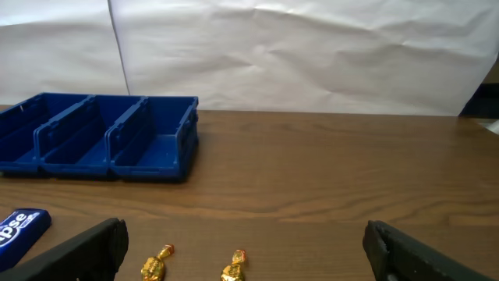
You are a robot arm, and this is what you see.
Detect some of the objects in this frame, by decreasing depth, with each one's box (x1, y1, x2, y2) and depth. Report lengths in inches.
- blue plastic bin: [108, 97, 198, 178]; 19.3 in
- blue plastic bin: [0, 93, 88, 173]; 16.3 in
- blue plastic bin: [35, 95, 141, 176]; 16.2 in
- blue candy packet: [0, 208, 51, 272]; 10.8 in

